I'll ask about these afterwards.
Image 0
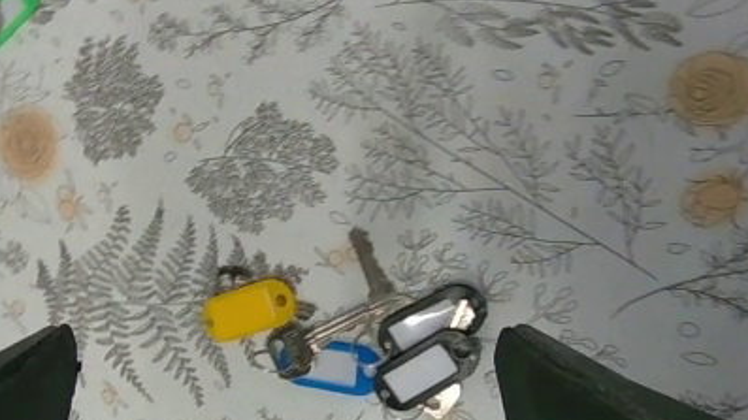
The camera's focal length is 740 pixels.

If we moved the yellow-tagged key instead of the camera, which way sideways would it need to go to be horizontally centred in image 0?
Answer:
right
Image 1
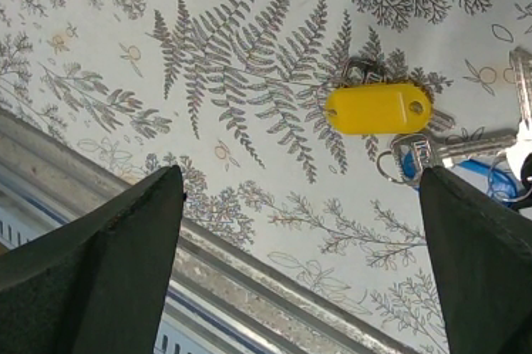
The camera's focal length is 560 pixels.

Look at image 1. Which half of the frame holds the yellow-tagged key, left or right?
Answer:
right
